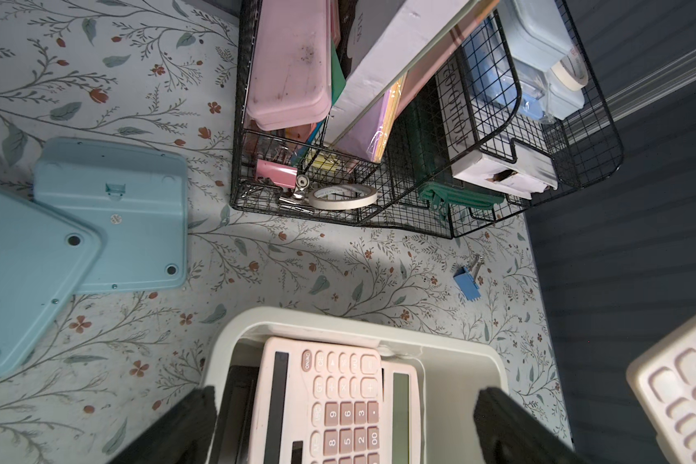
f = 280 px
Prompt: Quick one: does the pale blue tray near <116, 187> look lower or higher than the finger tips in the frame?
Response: In the frame, the pale blue tray near <116, 187> appears higher than the finger tips.

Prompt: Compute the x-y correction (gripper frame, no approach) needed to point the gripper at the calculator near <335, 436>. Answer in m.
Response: It's 0.01m to the left and 0.18m down in the gripper's frame.

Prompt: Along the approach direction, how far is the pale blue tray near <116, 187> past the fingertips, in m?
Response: 0.19m or so.

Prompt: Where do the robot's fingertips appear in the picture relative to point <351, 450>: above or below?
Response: In the picture, the robot's fingertips are above point <351, 450>.

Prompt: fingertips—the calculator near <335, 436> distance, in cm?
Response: approx 20cm

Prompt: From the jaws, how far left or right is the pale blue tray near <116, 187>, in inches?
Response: That's 8in to the left.

